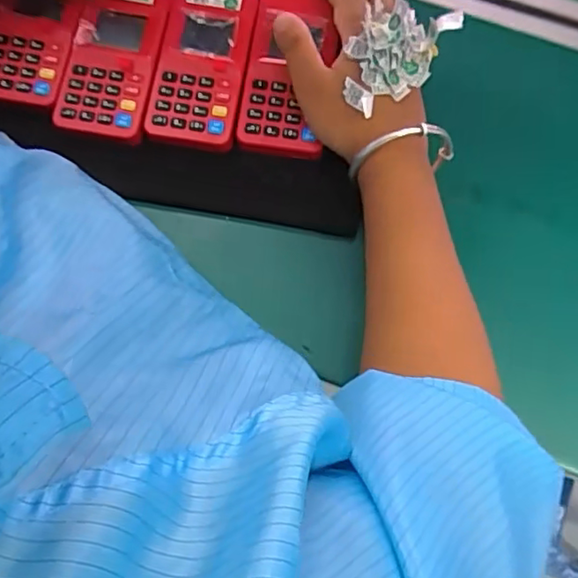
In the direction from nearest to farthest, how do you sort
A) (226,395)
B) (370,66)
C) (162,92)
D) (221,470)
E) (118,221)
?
(221,470)
(226,395)
(118,221)
(370,66)
(162,92)

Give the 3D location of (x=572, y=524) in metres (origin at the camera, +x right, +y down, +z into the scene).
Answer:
(0.271, 0.225, 0.599)

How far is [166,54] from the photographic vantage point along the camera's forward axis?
16.63 inches

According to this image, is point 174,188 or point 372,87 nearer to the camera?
point 372,87

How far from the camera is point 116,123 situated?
41.3cm

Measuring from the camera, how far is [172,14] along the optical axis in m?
0.428

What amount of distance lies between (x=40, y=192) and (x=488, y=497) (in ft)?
0.834

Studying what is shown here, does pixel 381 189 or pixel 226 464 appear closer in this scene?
pixel 226 464

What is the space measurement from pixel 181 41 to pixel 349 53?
0.411 feet

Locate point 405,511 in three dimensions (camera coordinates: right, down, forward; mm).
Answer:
(46, 88, 246)

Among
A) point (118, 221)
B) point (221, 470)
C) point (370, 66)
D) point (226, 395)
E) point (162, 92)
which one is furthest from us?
point (162, 92)

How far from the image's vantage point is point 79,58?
42.2cm

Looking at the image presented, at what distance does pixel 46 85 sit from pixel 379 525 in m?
0.358

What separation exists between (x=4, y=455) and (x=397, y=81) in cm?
32.7

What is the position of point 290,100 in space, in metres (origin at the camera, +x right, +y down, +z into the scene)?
(0.001, -0.128, 0.412)

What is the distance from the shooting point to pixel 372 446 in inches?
10.73

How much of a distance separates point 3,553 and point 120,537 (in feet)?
0.096

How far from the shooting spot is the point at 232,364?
0.253 metres

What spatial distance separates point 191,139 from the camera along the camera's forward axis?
41.3 cm

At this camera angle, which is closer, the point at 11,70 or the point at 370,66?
the point at 370,66

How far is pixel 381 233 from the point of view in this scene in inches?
15.24

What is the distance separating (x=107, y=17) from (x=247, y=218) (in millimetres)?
175

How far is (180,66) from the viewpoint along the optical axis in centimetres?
42.0
